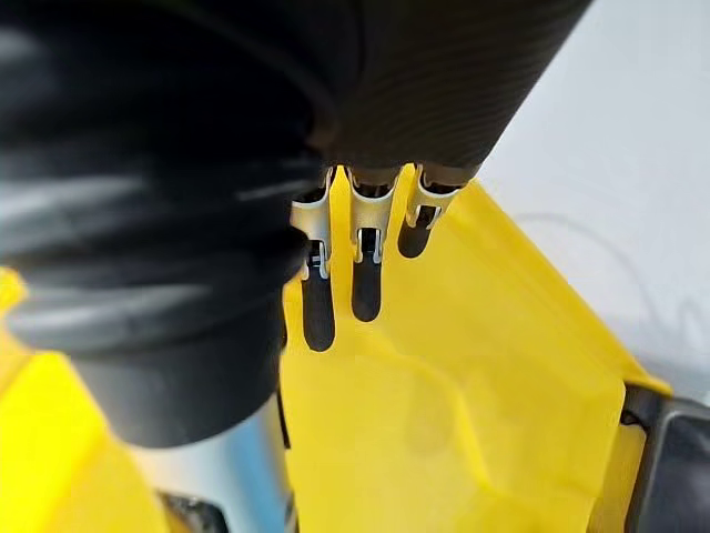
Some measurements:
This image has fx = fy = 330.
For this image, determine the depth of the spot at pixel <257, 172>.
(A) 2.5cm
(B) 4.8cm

(B)

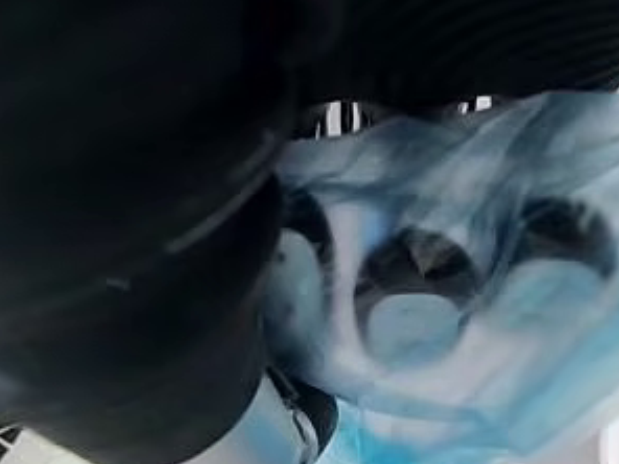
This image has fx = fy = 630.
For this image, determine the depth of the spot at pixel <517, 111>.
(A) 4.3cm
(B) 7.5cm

(B)

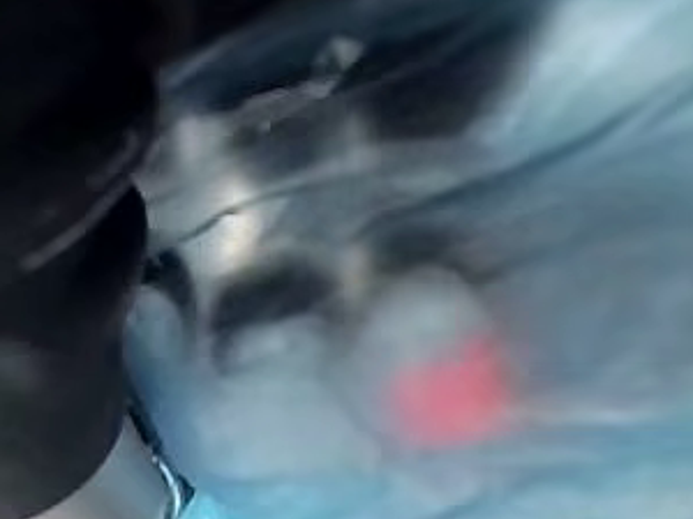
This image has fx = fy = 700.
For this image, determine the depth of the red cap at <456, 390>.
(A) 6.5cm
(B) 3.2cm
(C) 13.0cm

(C)

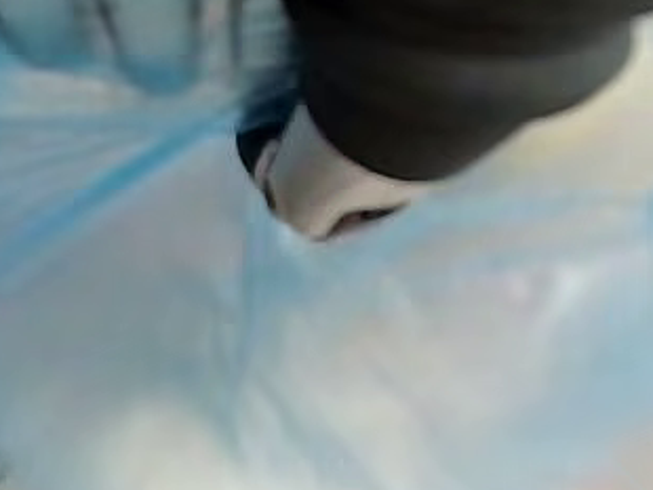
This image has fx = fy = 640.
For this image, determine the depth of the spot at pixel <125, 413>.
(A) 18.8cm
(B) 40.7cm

(A)

